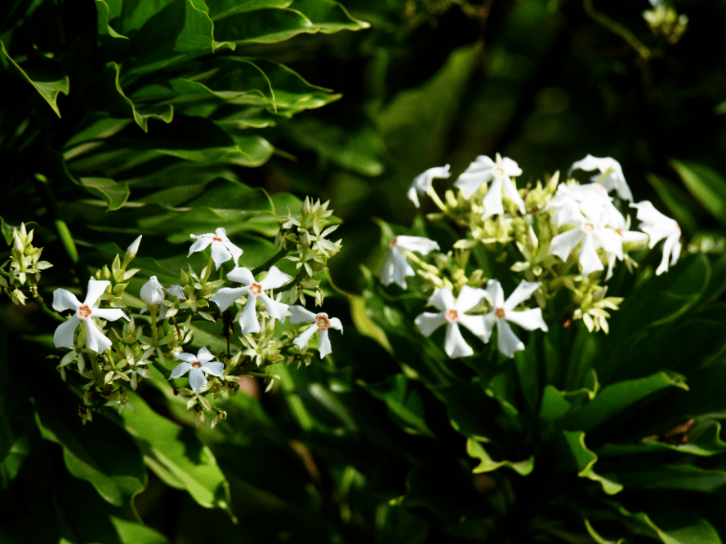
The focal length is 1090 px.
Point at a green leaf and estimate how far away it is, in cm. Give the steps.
Pixel: (93, 448)
Opposite edges: (38, 396), (138, 493)
Apparent span = √((138 − 38)² + (493 − 396)²) = 139 px
Physical span ≈ 6.7 cm
Depth = focal length × physical span / apparent span = 1090 × 6.7 / 139 = 52.5 cm
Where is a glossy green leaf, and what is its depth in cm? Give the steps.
Pixel: (177, 456)
Opposite edges: (131, 400), (231, 512)
Apparent span = √((231 − 131)² + (512 − 400)²) = 150 px
Physical span ≈ 7.9 cm
Depth = focal length × physical span / apparent span = 1090 × 7.9 / 150 = 57.4 cm
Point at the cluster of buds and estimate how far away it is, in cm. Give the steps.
Pixel: (185, 313)
Opposite edges: (55, 345), (323, 292)
Apparent span = √((323 − 55)² + (345 − 292)²) = 273 px
Physical span ≈ 11.5 cm
Depth = focal length × physical span / apparent span = 1090 × 11.5 / 273 = 45.9 cm
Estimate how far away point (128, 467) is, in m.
0.53
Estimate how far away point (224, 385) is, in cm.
46.1
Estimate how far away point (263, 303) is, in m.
0.46
